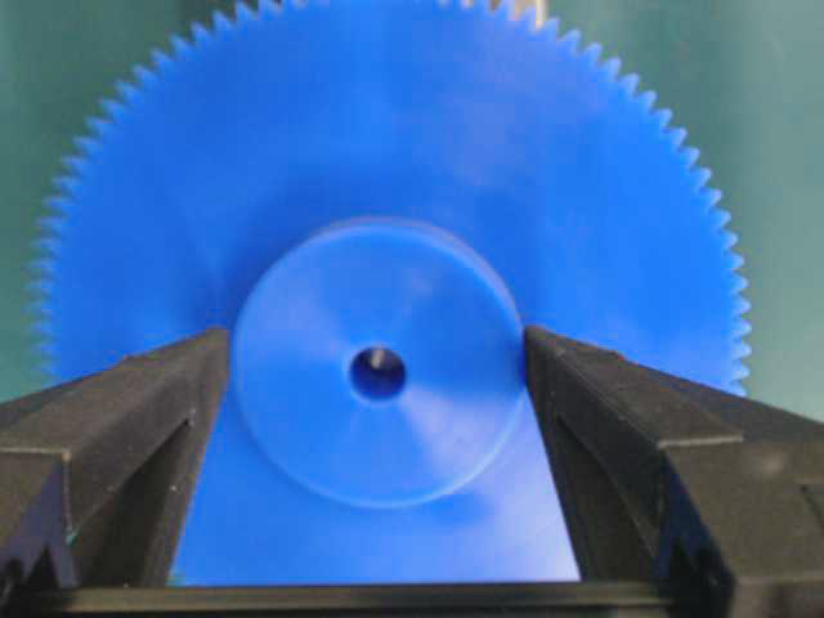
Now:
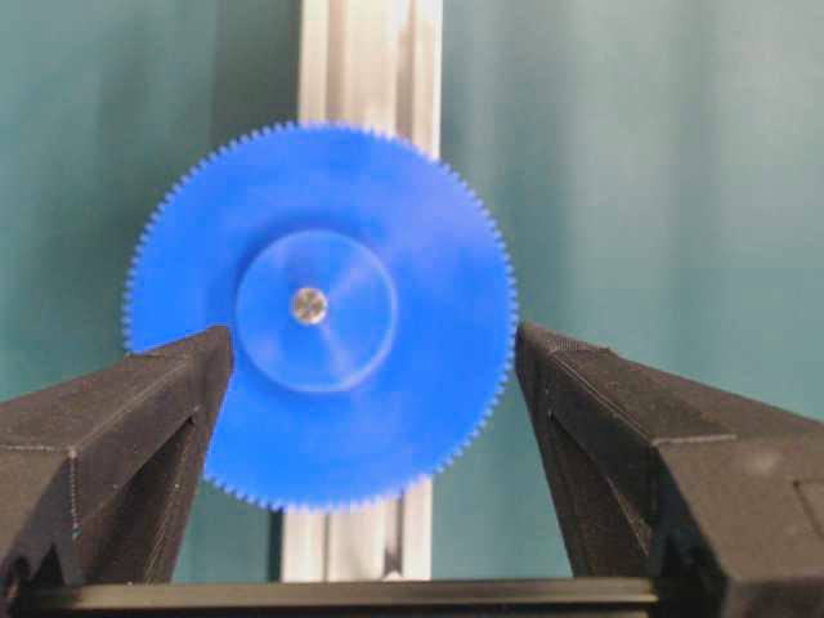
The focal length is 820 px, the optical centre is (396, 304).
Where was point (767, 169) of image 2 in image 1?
out of view
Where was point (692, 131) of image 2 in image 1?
out of view
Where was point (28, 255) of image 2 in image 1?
out of view
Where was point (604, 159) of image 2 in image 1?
out of view
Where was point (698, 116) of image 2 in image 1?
out of view
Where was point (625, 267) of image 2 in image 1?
out of view
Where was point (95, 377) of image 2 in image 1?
on the gripper
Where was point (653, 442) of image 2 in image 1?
on the gripper
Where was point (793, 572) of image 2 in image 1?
on the gripper
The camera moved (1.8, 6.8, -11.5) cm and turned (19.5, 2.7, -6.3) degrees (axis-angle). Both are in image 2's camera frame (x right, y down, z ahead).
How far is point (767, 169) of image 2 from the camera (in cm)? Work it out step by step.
In image 1: out of view, so can't triangulate
Estimated depth ~ 36.9 cm
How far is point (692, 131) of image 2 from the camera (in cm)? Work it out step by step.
In image 1: out of view, so can't triangulate
Estimated depth ~ 37.2 cm
